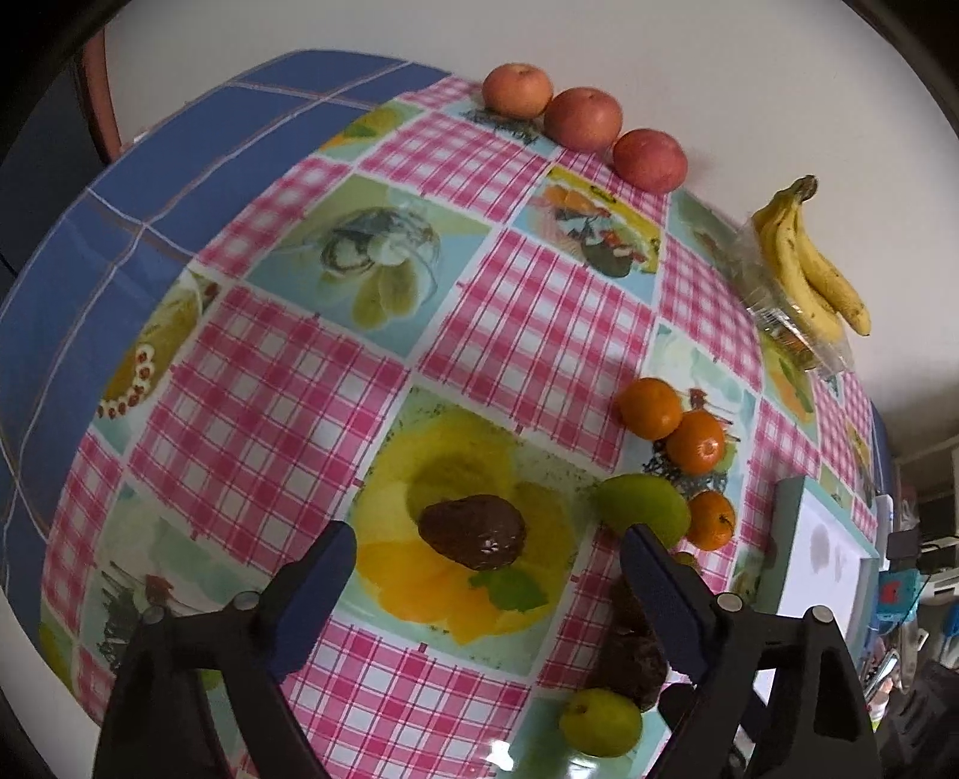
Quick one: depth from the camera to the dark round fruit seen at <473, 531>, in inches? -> About 5.5in from the camera.
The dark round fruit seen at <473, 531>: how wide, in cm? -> It's about 4.3cm across.
